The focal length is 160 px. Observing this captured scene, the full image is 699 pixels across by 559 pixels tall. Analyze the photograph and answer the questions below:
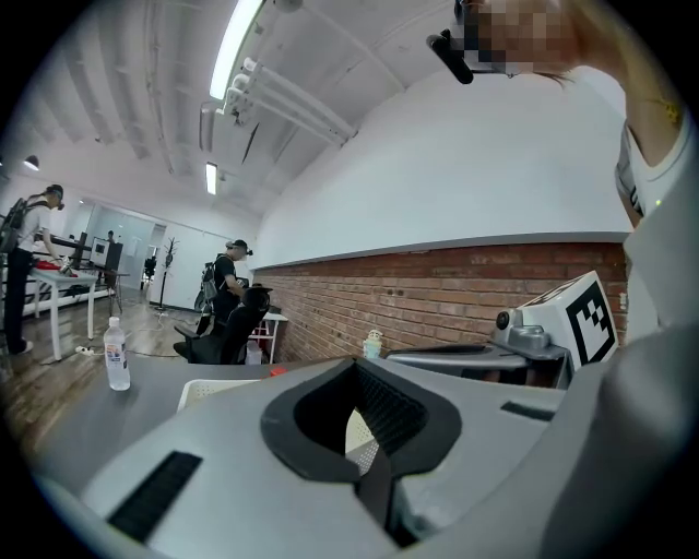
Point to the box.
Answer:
[208, 390]

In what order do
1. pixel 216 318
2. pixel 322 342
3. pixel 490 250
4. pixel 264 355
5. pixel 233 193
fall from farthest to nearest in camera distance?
pixel 233 193 → pixel 264 355 → pixel 216 318 → pixel 322 342 → pixel 490 250

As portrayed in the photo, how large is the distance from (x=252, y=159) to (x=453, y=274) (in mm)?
3518

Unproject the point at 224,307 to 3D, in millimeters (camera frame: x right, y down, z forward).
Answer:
(-1410, 331, 1565)

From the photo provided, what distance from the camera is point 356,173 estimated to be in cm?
125.7

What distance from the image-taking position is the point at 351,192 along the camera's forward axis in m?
1.243

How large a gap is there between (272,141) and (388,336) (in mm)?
3040

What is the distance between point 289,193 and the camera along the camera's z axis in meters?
2.671

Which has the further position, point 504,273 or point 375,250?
point 375,250

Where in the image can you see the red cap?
[276, 371]

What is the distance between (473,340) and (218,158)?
3516mm

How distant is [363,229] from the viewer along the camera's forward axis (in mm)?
1049

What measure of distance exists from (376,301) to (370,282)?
0.464 ft

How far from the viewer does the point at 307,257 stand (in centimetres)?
154.8

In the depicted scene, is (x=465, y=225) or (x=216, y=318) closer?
(x=465, y=225)

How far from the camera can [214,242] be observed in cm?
357.8

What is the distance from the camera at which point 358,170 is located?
1237 millimetres

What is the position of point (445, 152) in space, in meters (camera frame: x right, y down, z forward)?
(0.509, -0.681, 0.696)

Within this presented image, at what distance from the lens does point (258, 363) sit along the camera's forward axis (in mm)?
1798
